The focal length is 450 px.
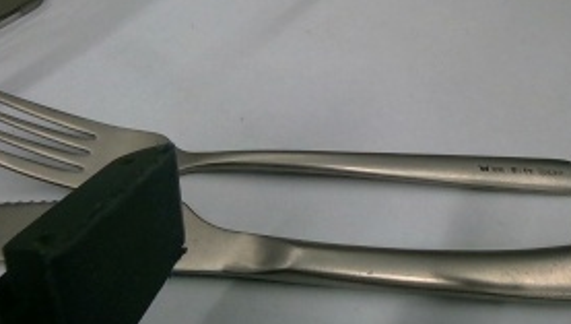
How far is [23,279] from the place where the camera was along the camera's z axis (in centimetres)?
5.9

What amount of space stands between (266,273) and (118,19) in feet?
0.391

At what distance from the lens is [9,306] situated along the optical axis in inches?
2.31

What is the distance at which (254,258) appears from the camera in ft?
0.405

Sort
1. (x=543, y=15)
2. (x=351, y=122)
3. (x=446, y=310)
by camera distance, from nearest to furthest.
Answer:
(x=446, y=310)
(x=351, y=122)
(x=543, y=15)

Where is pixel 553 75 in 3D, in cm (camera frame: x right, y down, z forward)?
(11.0, -3.5, 17.0)

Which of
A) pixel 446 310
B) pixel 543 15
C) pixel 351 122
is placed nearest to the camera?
pixel 446 310

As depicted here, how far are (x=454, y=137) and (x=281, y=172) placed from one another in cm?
6.2

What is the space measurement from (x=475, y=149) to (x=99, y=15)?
151mm

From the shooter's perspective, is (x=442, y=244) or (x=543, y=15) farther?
(x=543, y=15)

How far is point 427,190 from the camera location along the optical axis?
138 mm

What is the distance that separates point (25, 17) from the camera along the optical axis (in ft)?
0.586

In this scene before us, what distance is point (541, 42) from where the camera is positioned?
0.181 m

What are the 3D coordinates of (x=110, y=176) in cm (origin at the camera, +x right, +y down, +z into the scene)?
(-2.8, 0.2, 7.6)

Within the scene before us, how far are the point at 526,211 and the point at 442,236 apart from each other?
3.1 cm

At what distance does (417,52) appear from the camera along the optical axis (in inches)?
6.87

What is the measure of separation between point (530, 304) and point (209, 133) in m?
0.109

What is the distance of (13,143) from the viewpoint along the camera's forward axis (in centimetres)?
14.5

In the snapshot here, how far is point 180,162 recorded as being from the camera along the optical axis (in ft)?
0.461

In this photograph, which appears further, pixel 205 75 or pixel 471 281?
pixel 205 75

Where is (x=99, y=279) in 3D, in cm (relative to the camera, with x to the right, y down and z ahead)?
(-2.5, 1.6, 6.6)

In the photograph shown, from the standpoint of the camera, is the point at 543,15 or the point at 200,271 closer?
the point at 200,271

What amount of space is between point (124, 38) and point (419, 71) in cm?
11.3
